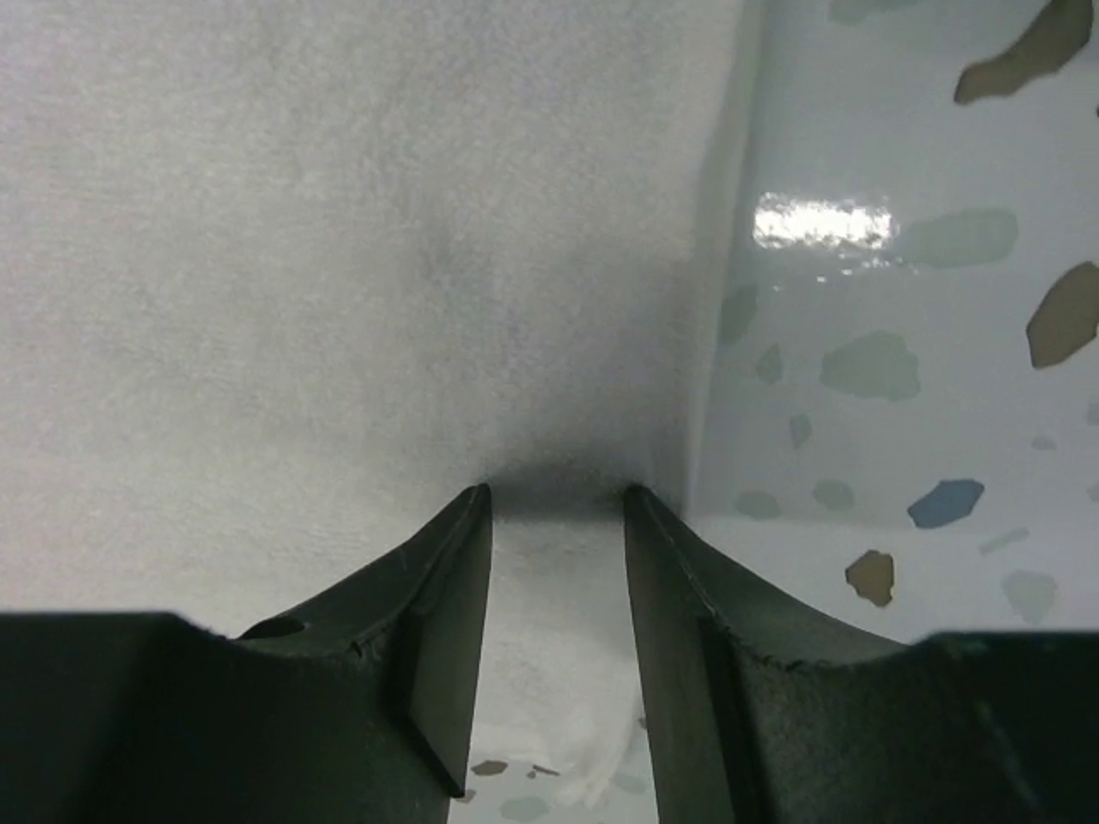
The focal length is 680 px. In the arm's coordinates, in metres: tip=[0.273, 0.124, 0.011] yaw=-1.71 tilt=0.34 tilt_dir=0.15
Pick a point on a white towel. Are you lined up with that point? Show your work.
White towel: at (349, 261)
Going straight down, the gripper lands at: (559, 487)
Error right in the image ≈ -0.041 m
Error up in the image ≈ 0.052 m
Image right, in the arm's axes = (cos(yaw), sin(yaw)) = (cos(-1.71), sin(-1.71)) = (-0.139, -0.990)
Image up, in the arm's axes = (-sin(yaw), cos(yaw)) = (0.990, -0.139)
Move = error right × image right + error up × image up = -0.041 × (-0.139, -0.990) + 0.052 × (0.990, -0.139) = (0.057, 0.033) m
Goal = tip + move = (0.273, 0.124) + (0.057, 0.033) = (0.330, 0.157) m
Distance to move = √(0.057² + 0.033²) = 0.066 m
Lined up (within 0.02 m)? 0.066 ≥ 0.02, so no
